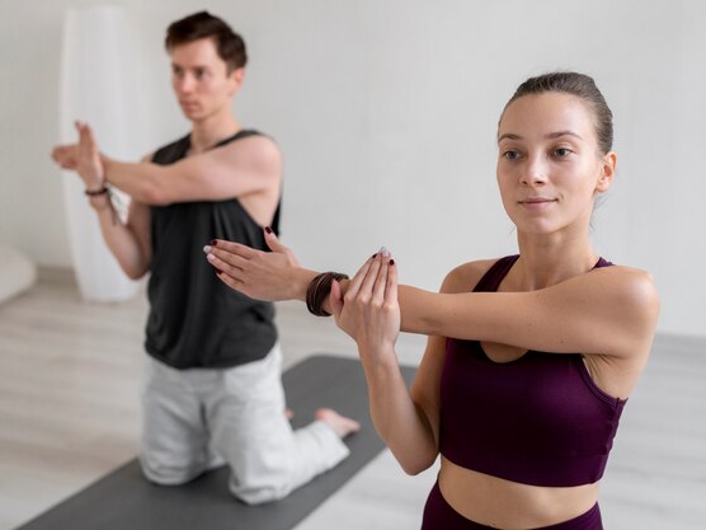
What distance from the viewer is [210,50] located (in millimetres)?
2984

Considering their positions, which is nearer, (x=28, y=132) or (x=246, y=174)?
(x=246, y=174)

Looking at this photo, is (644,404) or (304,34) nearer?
(644,404)

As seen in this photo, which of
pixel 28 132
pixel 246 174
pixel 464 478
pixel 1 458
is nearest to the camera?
pixel 464 478

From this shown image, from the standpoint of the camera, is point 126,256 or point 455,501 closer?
point 455,501

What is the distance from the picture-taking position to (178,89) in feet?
9.76

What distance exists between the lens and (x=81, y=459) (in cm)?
356

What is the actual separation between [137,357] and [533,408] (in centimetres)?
358

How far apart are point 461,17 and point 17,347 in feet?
8.76

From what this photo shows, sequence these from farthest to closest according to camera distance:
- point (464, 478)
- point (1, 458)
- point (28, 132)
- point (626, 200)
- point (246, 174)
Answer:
point (28, 132)
point (626, 200)
point (1, 458)
point (246, 174)
point (464, 478)

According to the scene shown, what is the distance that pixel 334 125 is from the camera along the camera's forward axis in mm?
5267

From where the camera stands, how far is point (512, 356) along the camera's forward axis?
58.2 inches

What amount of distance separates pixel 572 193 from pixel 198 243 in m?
1.80

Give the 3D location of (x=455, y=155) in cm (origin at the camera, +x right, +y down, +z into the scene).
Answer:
(50, -53, 493)

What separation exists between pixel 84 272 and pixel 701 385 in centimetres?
341

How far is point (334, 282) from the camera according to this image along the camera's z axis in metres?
1.42

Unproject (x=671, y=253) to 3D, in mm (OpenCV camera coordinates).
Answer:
(1465, -53, 4634)

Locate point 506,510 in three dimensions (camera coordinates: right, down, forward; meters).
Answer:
(0.23, 0.36, 1.49)

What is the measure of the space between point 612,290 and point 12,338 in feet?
13.8

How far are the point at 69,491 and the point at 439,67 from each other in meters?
2.70

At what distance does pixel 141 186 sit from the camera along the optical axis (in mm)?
2945

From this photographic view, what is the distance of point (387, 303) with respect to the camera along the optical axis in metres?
1.38

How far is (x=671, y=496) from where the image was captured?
10.5ft
